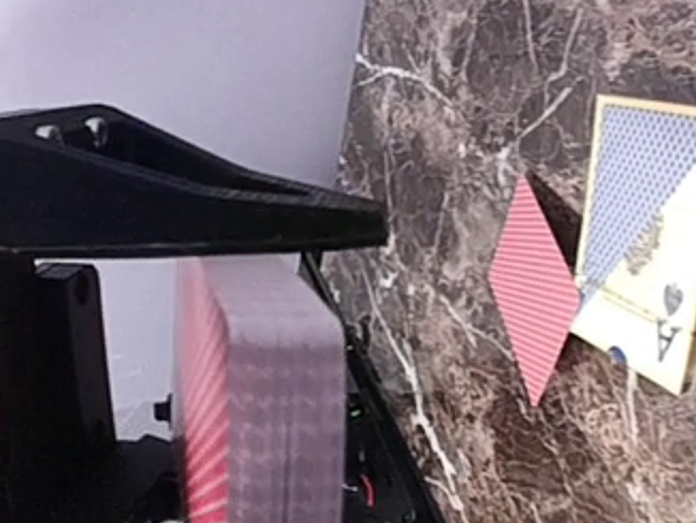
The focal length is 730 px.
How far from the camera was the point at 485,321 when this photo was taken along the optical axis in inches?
14.68

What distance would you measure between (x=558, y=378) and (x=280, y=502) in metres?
0.243

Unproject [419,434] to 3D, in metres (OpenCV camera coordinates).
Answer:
(0.045, 0.108, 0.450)

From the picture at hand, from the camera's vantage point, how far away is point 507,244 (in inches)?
13.65

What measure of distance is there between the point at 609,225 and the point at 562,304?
1.69 inches

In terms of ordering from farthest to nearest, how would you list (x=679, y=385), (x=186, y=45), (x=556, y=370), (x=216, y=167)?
(x=186, y=45), (x=556, y=370), (x=679, y=385), (x=216, y=167)

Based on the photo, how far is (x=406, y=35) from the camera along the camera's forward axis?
453 mm

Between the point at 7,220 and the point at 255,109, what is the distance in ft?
1.606

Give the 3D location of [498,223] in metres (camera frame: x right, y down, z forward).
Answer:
(0.074, -0.019, 0.357)

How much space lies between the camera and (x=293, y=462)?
90 mm

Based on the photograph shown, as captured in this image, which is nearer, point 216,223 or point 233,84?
point 216,223

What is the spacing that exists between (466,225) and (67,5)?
0.343 metres

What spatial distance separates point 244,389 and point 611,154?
197 millimetres

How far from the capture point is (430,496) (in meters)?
0.435

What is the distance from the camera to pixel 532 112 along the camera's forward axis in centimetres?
32.5

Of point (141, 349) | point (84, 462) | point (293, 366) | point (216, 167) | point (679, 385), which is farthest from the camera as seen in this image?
point (141, 349)

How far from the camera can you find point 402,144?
18.32 inches

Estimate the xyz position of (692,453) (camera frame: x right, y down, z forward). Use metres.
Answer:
(0.121, 0.068, 0.232)

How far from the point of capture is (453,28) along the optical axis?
1.289 feet

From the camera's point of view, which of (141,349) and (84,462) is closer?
(84,462)

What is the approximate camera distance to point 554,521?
0.311m

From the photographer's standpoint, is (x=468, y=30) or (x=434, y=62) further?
(x=434, y=62)

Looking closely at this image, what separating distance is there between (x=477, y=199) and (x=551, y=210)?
0.069m
